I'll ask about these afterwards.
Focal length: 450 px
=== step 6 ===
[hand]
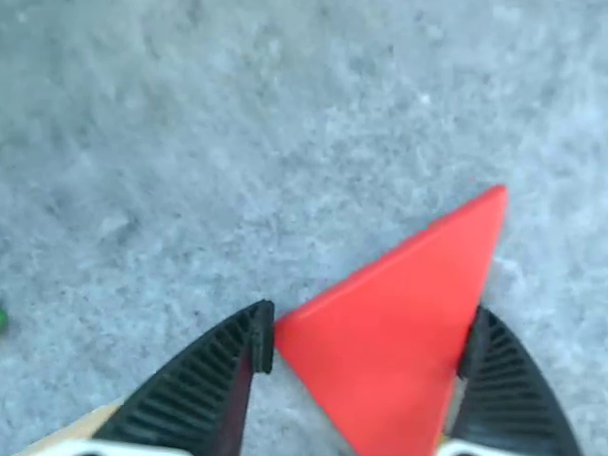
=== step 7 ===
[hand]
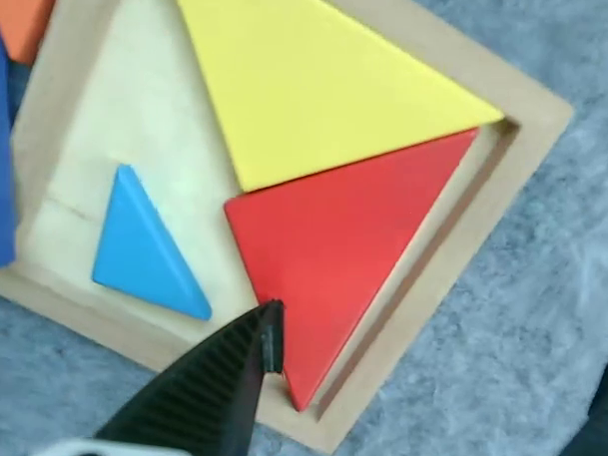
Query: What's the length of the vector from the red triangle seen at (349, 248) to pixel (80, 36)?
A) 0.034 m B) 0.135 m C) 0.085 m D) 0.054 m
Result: C
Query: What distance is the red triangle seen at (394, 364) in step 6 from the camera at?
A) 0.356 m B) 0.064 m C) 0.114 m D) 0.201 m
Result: C
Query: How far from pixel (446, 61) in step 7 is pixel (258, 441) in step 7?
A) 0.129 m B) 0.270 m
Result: A
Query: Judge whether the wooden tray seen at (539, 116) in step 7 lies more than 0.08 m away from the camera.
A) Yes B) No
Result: A
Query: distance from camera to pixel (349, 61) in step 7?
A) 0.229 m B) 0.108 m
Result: B
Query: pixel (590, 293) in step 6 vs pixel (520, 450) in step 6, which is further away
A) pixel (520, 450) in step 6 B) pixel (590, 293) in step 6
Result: B
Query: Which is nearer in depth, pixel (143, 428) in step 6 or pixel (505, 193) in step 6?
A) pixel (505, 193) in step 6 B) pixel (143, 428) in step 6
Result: B
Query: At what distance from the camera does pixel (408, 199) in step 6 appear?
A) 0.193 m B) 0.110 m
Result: B
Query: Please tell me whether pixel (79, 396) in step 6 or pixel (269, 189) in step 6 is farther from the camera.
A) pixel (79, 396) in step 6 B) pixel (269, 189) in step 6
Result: A
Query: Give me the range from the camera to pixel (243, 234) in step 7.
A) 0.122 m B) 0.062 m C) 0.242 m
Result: A
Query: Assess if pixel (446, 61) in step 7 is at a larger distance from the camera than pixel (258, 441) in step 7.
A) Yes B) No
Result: B
